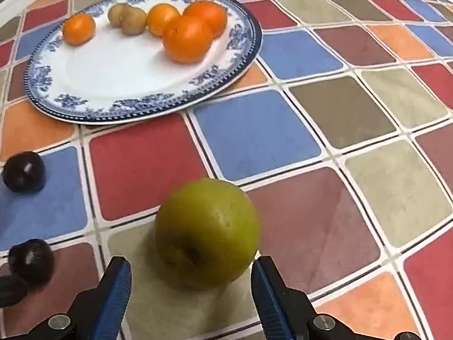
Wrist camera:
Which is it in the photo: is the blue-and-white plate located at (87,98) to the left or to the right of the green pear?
Left.
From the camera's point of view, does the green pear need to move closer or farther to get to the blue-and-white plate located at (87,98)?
Farther.
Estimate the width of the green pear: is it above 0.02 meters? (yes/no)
Yes.
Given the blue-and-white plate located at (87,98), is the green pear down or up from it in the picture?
Down.
